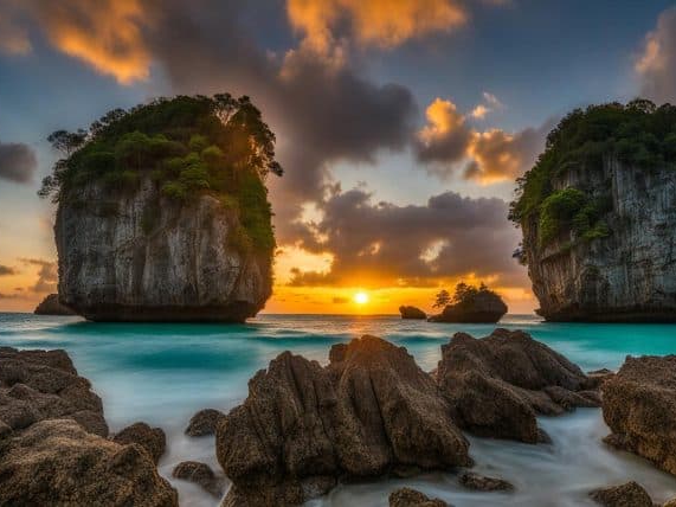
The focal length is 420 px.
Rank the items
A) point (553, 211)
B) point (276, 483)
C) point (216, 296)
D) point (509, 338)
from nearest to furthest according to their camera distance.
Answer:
point (276, 483) → point (509, 338) → point (216, 296) → point (553, 211)

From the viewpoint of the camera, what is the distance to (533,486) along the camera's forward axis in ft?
15.5

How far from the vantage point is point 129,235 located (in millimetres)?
29157

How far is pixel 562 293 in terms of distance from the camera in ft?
107

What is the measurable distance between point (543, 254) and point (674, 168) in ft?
34.6

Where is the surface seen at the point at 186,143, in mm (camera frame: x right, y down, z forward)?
(-12172, -8775, 33319)

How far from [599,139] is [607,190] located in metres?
5.09

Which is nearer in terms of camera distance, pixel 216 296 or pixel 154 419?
pixel 154 419

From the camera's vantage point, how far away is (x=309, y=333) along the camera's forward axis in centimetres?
2907

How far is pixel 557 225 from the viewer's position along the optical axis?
32849 mm

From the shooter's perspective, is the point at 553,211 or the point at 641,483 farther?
the point at 553,211

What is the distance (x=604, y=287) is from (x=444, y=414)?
30.9 meters

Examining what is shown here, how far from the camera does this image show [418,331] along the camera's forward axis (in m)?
32.4

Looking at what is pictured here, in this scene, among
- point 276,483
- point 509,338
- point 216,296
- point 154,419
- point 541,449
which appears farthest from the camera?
point 216,296

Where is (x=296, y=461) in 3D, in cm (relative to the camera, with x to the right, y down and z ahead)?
(-43, 213, 427)

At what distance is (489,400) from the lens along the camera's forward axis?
18.8ft

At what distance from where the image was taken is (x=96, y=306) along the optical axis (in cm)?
2932

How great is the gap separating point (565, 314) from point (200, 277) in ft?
96.3

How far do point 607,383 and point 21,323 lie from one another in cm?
5012

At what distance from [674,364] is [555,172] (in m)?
33.0

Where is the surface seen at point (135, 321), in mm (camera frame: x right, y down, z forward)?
(-15340, 5155, 31436)

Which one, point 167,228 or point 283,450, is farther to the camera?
point 167,228

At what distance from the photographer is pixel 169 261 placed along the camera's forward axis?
28.2 meters
